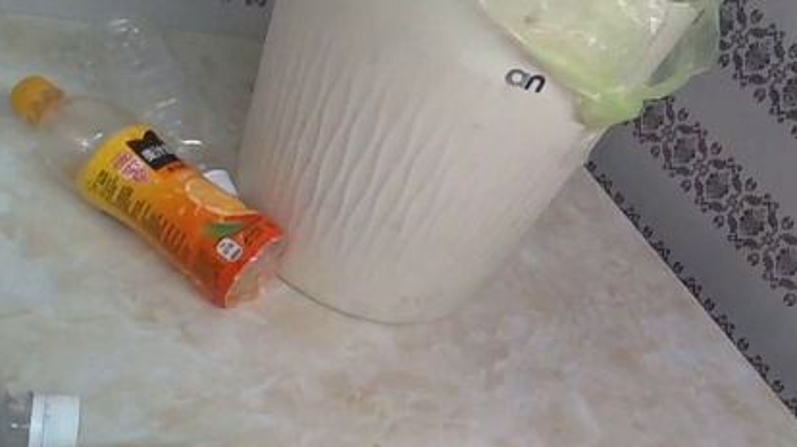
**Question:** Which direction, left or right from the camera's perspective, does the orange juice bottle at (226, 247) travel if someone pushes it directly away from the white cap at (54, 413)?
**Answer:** right

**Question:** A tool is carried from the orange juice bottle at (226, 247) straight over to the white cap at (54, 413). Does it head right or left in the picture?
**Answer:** left

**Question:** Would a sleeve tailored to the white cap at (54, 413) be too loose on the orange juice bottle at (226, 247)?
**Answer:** no

